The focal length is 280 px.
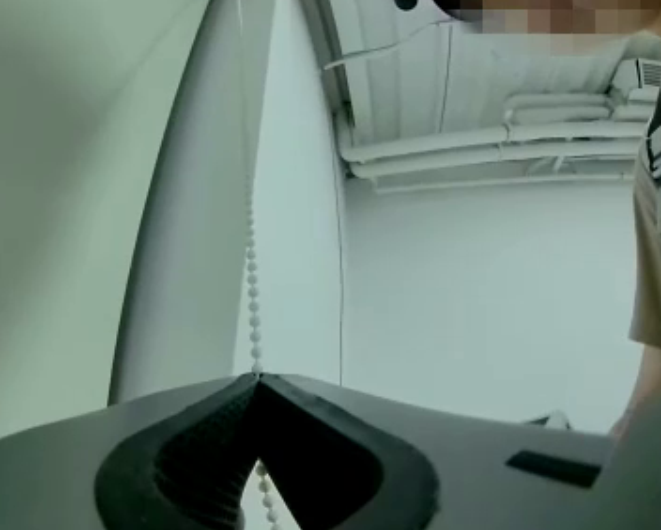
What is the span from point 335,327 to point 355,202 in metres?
1.300

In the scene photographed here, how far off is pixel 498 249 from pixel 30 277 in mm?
2105

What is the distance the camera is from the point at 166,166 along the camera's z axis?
13.06 inches

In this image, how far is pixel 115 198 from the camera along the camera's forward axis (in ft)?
0.812

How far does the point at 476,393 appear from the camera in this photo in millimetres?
1528

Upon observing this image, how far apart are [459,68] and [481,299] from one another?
1347mm

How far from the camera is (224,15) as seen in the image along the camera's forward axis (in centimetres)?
47.6

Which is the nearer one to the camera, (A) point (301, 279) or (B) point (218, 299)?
(B) point (218, 299)

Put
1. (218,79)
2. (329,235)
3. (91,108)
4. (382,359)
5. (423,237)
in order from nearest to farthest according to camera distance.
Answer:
(91,108) → (218,79) → (329,235) → (382,359) → (423,237)

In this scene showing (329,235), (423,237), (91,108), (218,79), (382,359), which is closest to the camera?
(91,108)

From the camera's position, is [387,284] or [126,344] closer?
[126,344]

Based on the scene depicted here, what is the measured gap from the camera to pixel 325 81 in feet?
5.009

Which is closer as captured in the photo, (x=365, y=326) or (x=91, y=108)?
(x=91, y=108)

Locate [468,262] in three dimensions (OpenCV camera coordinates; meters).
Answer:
(0.862, -0.009, 1.783)

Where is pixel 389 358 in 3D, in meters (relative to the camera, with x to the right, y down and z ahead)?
(0.342, 0.522, 1.626)

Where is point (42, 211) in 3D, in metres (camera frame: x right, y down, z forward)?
(-0.240, -0.042, 0.160)

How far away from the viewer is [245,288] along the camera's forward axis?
254 mm

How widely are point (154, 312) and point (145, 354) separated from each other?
0.044m

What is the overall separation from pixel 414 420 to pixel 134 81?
440 mm

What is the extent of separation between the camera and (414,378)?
1579mm

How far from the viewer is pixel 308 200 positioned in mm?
579

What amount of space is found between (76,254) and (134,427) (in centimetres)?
23.1

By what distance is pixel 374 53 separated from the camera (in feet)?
3.924
